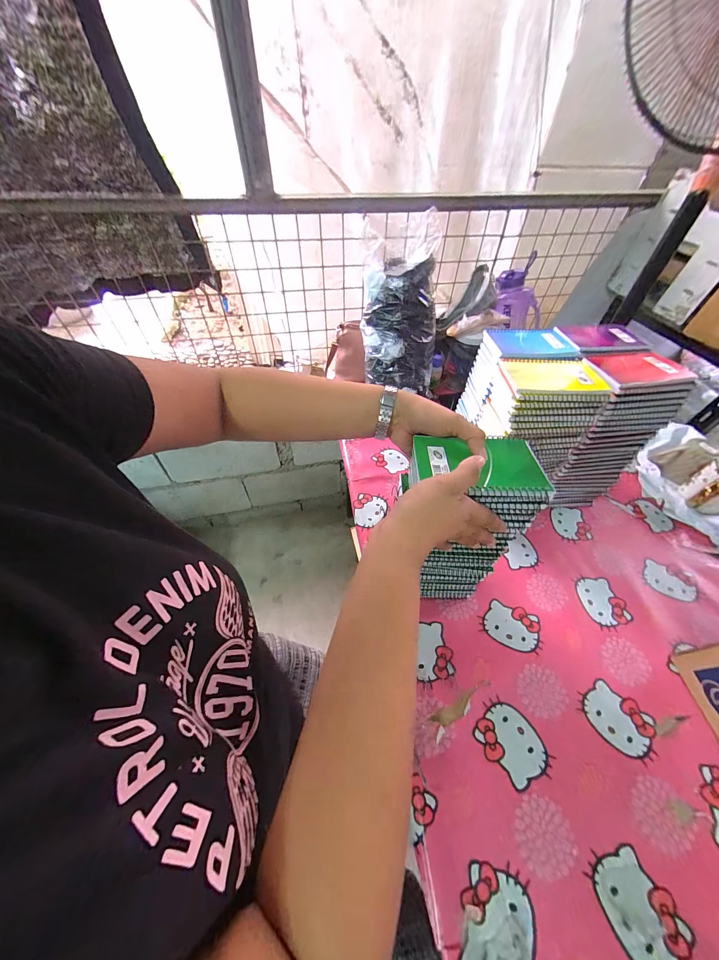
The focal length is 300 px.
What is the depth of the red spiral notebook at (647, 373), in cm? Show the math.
Opposite edges: (586, 357), (695, 378)
Actual size ≈ 17.1 cm
Size in pixels = √((695 - 586)² + (378 - 357)²) = 111 px
Depth = focal length × actual size / size in pixels = 300 × 17.1 / 111 = 46.2 cm
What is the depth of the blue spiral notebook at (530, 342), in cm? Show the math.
Opposite edges: (480, 348), (578, 348)
Actual size ≈ 16.4 cm
Size in pixels = 578 - 480 = 98 px
Depth = focal length × actual size / size in pixels = 300 × 16.4 / 98 = 50.2 cm
